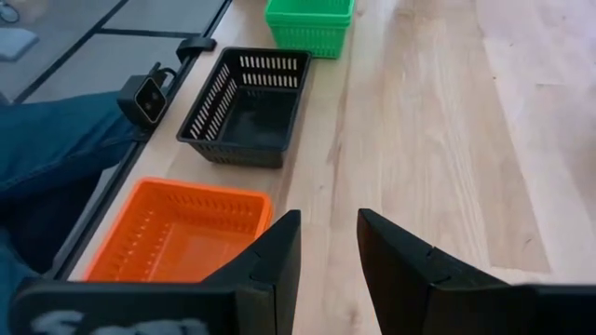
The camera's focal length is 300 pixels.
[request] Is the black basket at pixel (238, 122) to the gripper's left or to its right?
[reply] left
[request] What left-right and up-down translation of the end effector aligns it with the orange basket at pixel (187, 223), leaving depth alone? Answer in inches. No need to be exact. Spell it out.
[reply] five inches to the left and four inches down
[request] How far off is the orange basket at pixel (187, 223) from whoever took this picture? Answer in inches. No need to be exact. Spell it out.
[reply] eleven inches
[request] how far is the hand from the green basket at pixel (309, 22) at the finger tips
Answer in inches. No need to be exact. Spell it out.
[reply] thirteen inches
